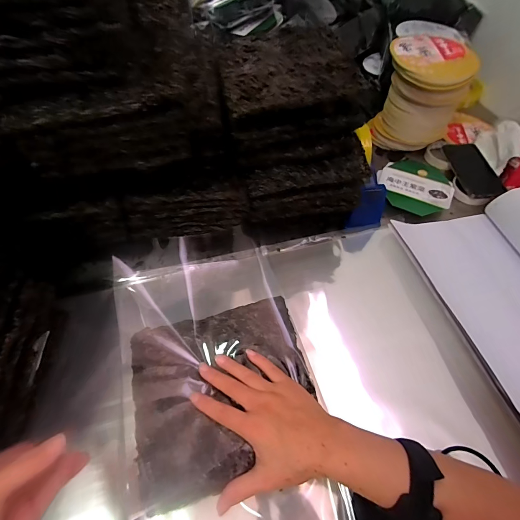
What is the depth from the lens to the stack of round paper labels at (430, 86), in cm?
64.9
